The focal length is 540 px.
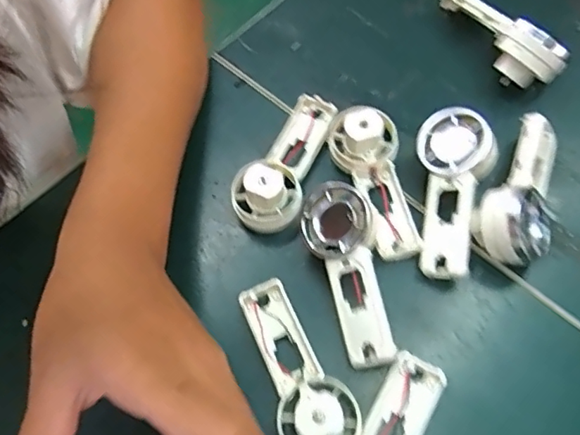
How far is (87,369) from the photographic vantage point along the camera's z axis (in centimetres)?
19.8

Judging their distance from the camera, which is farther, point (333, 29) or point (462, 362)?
point (333, 29)

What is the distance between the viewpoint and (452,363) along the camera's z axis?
0.916 feet

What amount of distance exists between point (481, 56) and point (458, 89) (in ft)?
0.092

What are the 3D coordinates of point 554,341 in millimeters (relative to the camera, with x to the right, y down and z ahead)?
(137, 64, 283)

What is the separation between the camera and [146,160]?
0.970ft

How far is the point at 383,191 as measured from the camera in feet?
1.053

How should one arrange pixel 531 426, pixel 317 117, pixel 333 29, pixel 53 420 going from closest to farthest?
pixel 53 420, pixel 531 426, pixel 317 117, pixel 333 29

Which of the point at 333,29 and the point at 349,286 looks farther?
the point at 333,29

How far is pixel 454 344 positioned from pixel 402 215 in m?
0.076

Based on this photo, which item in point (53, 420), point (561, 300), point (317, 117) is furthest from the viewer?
point (317, 117)

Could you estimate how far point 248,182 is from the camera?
0.984 ft

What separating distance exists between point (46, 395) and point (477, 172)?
23.4cm

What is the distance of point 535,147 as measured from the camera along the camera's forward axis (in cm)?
30.9

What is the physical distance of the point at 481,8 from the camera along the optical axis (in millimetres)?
349

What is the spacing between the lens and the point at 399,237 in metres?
0.307

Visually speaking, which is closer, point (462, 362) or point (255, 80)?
point (462, 362)

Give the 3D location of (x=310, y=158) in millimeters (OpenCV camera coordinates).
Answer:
(12, -36, 335)

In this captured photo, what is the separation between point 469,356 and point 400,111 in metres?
0.158

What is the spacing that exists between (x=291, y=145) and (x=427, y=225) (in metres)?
0.098

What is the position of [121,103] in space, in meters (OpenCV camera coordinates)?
(-0.096, -0.065, 0.309)

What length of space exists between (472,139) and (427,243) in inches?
2.47

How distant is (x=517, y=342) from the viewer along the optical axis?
0.283m
